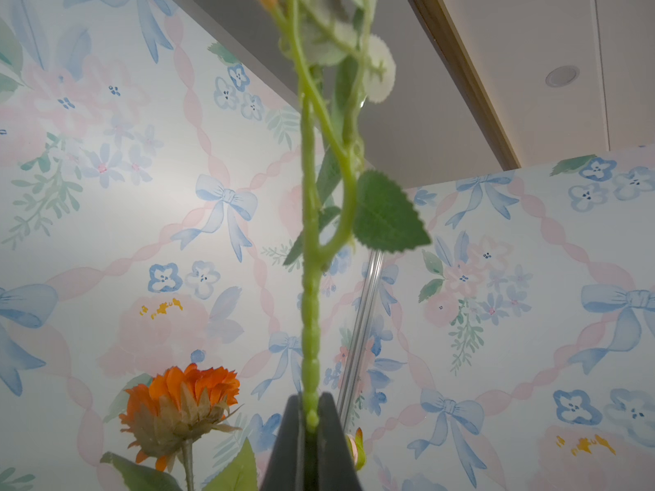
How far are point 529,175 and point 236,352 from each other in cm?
80.1

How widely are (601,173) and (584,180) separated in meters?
0.027

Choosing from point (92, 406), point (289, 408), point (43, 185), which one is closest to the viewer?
point (289, 408)

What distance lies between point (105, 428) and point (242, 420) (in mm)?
276

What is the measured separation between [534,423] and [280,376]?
0.543m

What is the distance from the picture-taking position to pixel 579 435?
1.686 ft

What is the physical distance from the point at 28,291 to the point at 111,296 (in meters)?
0.104

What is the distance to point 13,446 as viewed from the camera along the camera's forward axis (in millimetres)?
364

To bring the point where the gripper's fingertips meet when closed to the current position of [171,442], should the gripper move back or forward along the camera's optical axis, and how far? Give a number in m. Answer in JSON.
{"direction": "forward", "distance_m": 0.099}

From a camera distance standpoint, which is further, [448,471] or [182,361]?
[448,471]

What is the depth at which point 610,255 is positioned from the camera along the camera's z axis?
562 millimetres

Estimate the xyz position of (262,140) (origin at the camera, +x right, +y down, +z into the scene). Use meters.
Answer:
(-0.161, -0.236, 0.658)

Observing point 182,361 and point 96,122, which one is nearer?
point 96,122

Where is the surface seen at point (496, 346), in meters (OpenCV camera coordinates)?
(0.375, 0.213, 0.641)

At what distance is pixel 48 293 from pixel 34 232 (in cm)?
8.9

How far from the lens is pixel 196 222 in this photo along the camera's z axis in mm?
552

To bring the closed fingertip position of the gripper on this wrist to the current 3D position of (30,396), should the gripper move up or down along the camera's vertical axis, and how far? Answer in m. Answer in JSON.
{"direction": "down", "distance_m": 0.160}

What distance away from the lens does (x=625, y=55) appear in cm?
146.3

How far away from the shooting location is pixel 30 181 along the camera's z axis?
0.380 m

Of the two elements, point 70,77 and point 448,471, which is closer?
point 70,77

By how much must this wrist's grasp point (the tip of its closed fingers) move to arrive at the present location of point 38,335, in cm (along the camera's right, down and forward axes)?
(-43.5, 7.6, 29.2)

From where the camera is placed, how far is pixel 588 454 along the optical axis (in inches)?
19.64

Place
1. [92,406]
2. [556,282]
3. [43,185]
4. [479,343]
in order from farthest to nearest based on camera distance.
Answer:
[479,343]
[556,282]
[92,406]
[43,185]

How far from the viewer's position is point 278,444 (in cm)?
6.9

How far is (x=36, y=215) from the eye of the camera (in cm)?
38.5

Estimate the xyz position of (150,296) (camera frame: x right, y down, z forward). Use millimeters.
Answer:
(-335, 89, 493)

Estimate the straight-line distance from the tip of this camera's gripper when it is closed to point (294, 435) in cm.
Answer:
2.2
